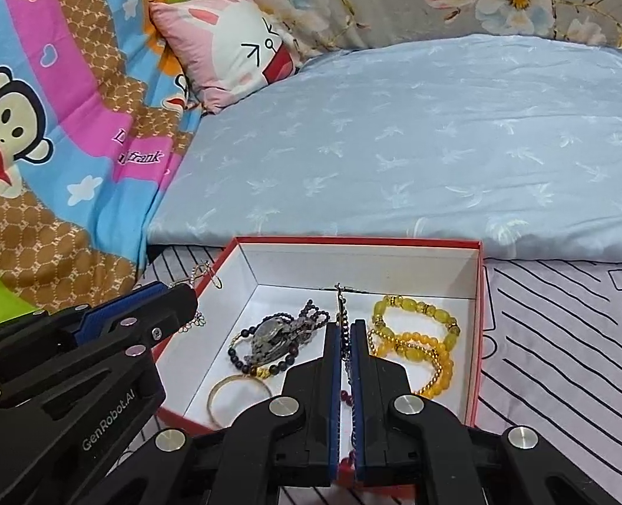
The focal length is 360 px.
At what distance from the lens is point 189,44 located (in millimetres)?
768

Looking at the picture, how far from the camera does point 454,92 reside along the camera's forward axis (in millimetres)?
598

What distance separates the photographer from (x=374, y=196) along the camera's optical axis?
1.296 feet

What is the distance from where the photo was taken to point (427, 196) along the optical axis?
37.2 cm

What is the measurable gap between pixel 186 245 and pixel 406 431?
456mm

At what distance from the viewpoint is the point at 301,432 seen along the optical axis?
0.07 metres

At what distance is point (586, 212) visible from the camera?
287 millimetres

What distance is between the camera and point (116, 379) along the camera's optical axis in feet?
0.27

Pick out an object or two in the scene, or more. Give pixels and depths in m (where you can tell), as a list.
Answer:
- dark bead bracelet (251, 361)
- matching earring (339, 296)
- gold-hooked earring (207, 276): 0.319 m
- gold bangle (227, 391)

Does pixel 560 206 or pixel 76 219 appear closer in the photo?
pixel 560 206

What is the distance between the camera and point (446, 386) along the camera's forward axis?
0.24m

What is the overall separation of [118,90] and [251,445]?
78.1 cm

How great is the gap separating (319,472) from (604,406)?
24.4cm

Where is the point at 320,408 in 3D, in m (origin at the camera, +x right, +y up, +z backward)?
(0.002, -0.037, -0.081)

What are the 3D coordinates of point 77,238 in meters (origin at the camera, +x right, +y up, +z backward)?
(-0.334, 0.018, -0.444)

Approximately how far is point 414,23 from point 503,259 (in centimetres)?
84.9

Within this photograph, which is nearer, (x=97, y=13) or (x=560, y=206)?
(x=560, y=206)

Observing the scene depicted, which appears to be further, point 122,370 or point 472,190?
point 472,190
